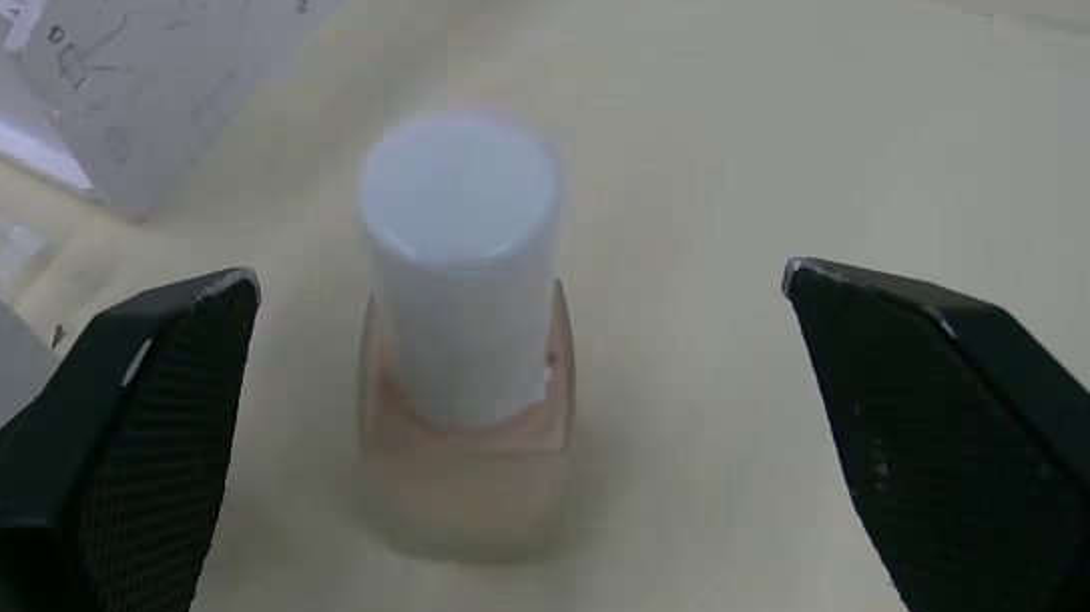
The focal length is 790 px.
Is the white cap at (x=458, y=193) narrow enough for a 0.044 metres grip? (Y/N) Y.
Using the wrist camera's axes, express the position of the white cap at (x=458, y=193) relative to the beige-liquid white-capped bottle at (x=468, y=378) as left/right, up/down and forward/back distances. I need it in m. 0.002 left, then 0.024 up, then 0.016 back
